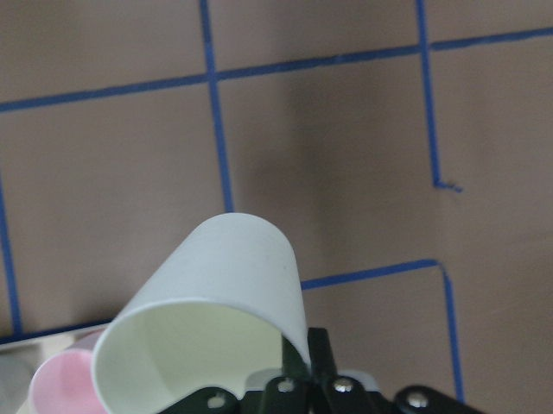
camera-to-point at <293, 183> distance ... 46 centimetres
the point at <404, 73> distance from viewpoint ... 48 centimetres
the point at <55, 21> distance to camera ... 43 centimetres
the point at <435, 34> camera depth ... 48 centimetres
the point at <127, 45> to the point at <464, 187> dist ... 42 centimetres
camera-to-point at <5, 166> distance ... 42 centimetres
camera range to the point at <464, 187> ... 49 centimetres
